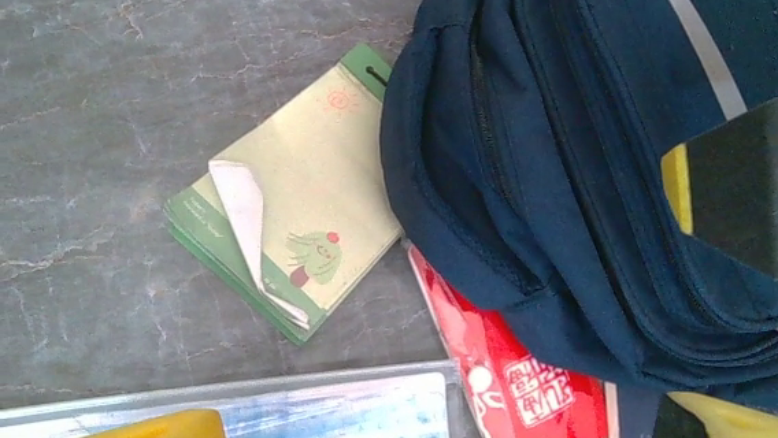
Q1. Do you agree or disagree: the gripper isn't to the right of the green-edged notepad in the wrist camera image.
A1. disagree

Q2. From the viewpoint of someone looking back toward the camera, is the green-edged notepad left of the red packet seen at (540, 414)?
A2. no

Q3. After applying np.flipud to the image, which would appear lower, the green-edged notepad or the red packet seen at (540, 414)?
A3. the green-edged notepad

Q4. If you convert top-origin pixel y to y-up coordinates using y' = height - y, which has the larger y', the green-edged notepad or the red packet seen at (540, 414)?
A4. the green-edged notepad

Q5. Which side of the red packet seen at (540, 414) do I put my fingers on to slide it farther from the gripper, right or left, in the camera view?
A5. left

